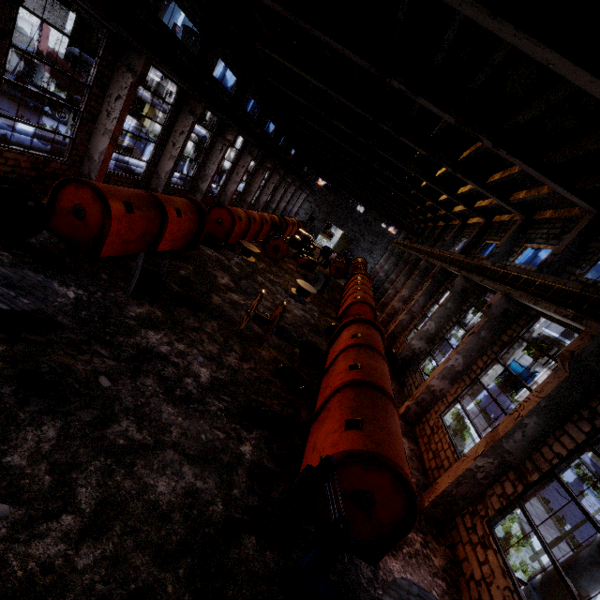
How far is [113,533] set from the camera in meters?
4.42

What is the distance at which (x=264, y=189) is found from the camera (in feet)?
111

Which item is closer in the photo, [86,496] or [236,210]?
[86,496]

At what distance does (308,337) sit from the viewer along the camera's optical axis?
48.7 ft

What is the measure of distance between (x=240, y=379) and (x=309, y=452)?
2968 mm

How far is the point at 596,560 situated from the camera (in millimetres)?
6020

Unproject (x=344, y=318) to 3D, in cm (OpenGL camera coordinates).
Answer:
(285, -117, -1920)

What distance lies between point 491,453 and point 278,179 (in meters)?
32.1

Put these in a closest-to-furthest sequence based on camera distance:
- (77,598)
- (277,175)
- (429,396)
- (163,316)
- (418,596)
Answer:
(77,598)
(418,596)
(163,316)
(429,396)
(277,175)

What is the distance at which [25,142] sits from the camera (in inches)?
530

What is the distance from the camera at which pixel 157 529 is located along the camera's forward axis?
4.78 m

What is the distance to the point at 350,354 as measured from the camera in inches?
427

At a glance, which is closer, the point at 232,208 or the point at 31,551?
the point at 31,551

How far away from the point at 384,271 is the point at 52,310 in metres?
39.2

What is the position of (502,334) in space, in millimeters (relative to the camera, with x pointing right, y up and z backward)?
(7580, -1278, -11203)

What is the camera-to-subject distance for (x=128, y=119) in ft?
171

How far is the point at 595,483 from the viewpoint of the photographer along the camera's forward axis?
21609mm

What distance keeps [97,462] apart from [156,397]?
1.84 meters

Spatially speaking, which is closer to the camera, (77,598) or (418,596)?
(77,598)

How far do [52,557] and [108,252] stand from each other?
8878 millimetres

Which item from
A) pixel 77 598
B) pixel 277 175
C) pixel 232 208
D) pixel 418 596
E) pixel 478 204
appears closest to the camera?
pixel 77 598

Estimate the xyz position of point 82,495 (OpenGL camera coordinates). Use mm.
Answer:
(-3343, -3011, -4621)

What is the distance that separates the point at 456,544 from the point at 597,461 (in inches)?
1028
